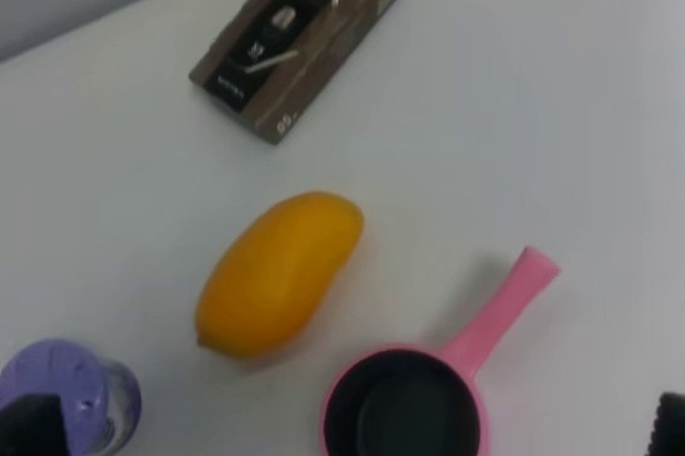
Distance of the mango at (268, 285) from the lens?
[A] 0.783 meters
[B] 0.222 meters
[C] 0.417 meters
[C]
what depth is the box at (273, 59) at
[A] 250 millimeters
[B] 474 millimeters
[B]
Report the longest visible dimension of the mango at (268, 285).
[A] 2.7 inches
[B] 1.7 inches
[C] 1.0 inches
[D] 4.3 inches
[D]
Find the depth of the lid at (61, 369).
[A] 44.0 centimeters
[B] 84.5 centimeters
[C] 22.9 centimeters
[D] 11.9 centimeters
[A]
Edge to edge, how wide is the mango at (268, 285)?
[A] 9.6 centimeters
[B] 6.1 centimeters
[B]
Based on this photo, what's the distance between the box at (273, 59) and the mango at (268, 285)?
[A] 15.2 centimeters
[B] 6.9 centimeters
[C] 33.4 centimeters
[A]
